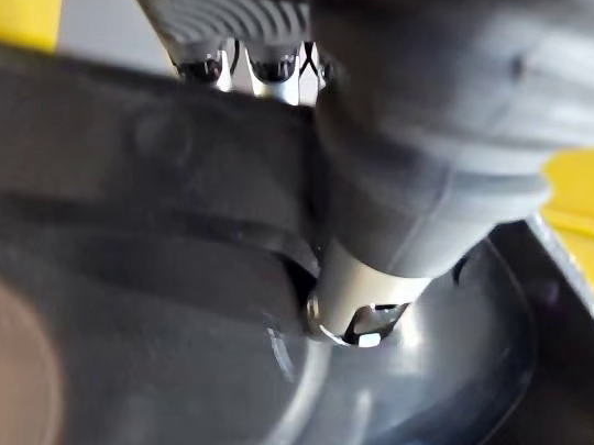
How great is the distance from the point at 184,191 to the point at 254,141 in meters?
0.027

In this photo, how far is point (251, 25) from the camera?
8.9cm

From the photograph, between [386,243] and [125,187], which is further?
[125,187]

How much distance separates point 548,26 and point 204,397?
0.145 meters

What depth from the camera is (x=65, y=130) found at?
0.100m

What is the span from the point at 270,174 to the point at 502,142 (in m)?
0.061

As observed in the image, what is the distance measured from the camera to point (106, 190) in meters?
0.111

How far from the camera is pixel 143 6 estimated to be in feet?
0.304

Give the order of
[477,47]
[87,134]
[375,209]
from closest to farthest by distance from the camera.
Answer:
[477,47]
[375,209]
[87,134]

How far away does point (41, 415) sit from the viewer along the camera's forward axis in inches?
5.44

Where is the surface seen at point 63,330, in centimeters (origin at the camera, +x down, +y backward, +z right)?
(4.1, -13.1, -8.7)

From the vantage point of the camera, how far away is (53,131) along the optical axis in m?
0.102

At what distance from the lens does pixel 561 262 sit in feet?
0.298

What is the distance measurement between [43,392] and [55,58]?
12.2 centimetres

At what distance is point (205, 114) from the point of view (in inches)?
3.86

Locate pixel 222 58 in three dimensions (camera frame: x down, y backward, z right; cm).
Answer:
(-6.1, -13.0, -2.7)

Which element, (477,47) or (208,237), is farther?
(208,237)

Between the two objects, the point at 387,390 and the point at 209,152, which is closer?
the point at 209,152

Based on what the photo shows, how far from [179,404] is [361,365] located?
2.84 inches

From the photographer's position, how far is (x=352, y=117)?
0.058 metres

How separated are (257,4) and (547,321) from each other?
13.4 cm

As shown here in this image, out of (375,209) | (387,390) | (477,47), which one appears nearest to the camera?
(477,47)

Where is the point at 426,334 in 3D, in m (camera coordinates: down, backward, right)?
(0.046, -0.132, 0.054)
